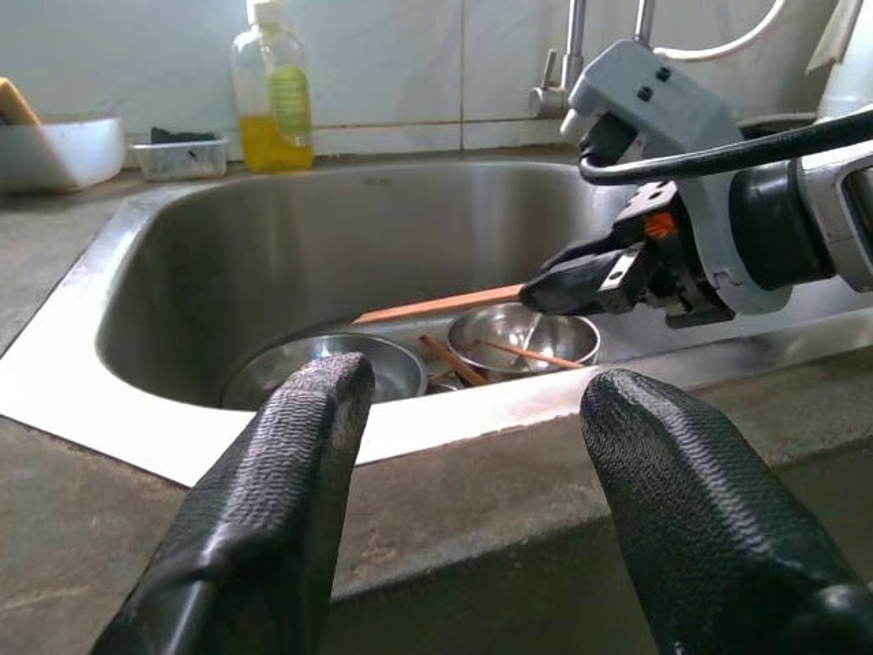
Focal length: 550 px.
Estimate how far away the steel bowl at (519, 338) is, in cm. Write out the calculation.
Actual size ~ 14.9 cm
Edges: (451, 349), (596, 327)
Apparent size = sqrt((596 - 451)**2 + (349 - 327)**2) = 147 px
Distance = focal length * actual size / apparent size = 550 * 14.9 / 147 = 55.7 cm
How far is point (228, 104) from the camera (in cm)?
56.4
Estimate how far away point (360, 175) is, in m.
0.590
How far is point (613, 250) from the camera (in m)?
0.241
